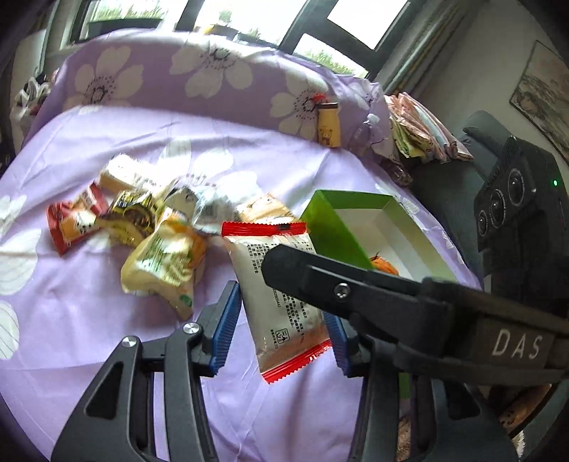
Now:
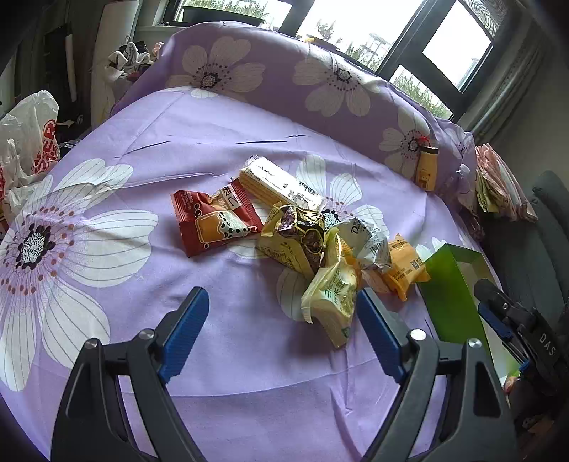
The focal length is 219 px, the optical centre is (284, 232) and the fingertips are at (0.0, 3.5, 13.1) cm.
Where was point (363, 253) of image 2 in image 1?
[191, 218]
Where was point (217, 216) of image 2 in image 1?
[73, 218]
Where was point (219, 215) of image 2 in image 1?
[76, 216]
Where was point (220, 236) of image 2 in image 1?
[77, 233]
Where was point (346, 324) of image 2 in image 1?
[180, 292]
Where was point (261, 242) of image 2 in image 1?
[111, 231]
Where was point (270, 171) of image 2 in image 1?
[124, 166]
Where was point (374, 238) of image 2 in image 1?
[197, 201]
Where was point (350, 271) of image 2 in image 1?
[181, 239]
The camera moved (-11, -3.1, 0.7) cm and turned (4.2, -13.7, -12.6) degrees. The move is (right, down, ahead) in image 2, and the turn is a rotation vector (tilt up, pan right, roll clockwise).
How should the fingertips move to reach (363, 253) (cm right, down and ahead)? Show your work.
Same point in image 1: (191, 218)
Lens distortion: too large to triangulate
Estimated depth ≈ 19.7 cm
Right of the camera ≈ 7.5 cm
Down from the camera ≈ 2.0 cm
Offset = (right, down, depth) - fingertips = (7.5, 2.0, 19.7) - (0.0, 3.5, 13.1) = (7.5, -1.5, 6.6) cm
If I closed now, would that point be between the fingertips? no
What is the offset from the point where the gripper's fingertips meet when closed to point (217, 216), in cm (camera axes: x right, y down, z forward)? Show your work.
Same point in image 1: (73, 218)
Lens distortion: too large to triangulate
Estimated depth ≈ 18.4 cm
Right of the camera ≈ -5.9 cm
Down from the camera ≈ -1.4 cm
Offset = (right, down, depth) - fingertips = (-5.9, -1.4, 18.4) - (0.0, 3.5, 13.1) = (-5.9, -4.9, 5.3) cm
If I closed now, would that point be between the fingertips? no
